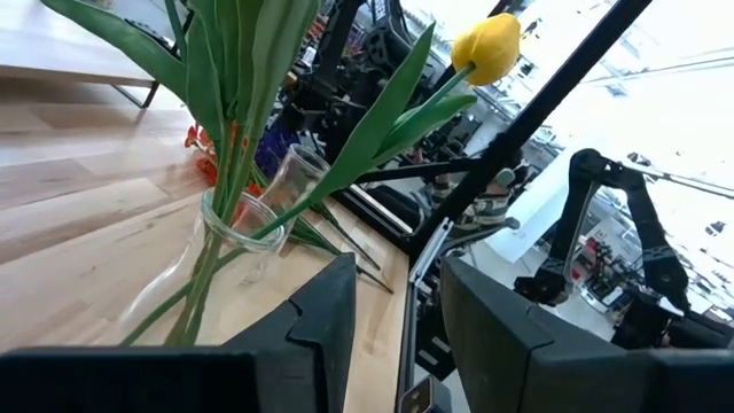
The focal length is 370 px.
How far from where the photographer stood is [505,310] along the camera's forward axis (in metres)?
0.073

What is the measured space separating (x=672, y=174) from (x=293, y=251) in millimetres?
5138

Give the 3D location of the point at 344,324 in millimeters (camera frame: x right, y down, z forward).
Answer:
(-5, 25, 80)

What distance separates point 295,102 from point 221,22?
55.2cm

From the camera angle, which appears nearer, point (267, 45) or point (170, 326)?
point (267, 45)

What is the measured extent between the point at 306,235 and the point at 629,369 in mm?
500

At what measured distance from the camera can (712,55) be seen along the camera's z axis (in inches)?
124.27

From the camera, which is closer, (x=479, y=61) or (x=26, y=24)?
(x=479, y=61)

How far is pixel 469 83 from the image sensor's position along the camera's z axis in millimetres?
206

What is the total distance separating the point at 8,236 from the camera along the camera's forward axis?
25.9cm

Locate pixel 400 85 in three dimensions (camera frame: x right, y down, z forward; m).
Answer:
(0.015, -0.060, 0.180)

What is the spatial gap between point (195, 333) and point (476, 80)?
0.215 metres

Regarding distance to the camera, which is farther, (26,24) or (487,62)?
(26,24)

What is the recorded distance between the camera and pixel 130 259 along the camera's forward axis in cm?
31.0

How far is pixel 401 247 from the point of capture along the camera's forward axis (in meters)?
0.759

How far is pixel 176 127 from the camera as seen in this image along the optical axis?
55.6 centimetres

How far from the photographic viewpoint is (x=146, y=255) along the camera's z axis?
32.6 cm
